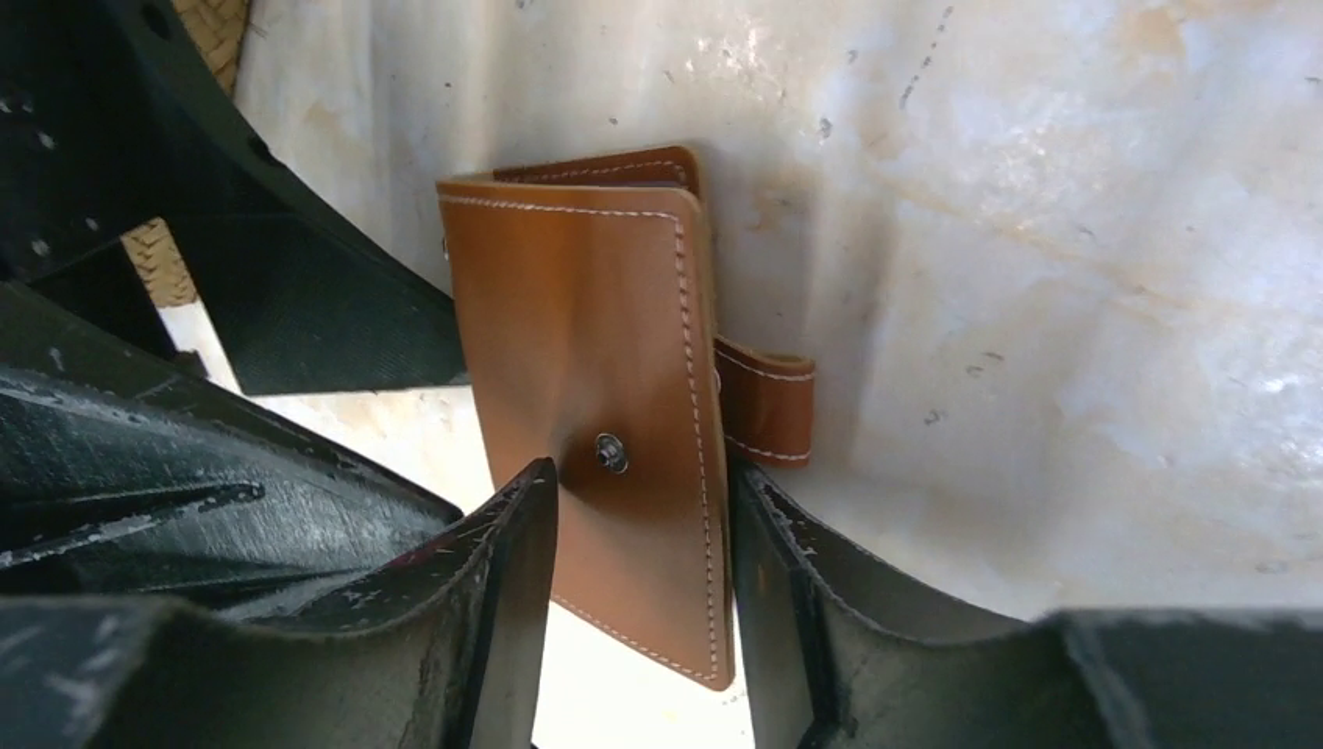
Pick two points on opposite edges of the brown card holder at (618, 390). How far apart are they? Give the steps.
Real span: about 11.7 cm
Opposite edges: (600, 158), (701, 682)
Span in pixels = sqrt((701 - 600)^2 + (682 - 158)^2) = 534 px
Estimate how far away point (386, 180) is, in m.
0.196
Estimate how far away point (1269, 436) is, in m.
0.095
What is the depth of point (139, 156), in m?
0.151
